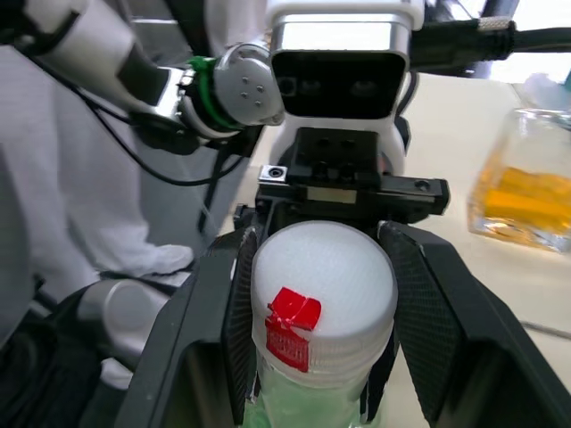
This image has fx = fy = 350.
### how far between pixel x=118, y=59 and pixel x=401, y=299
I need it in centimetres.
Roughly 27cm.

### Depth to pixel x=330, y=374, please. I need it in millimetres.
It's 82mm away.

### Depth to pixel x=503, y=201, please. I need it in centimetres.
That's 34cm.

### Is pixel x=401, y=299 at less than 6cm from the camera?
No

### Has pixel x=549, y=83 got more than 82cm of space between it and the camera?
No

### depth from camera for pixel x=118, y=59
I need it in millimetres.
264mm from the camera.

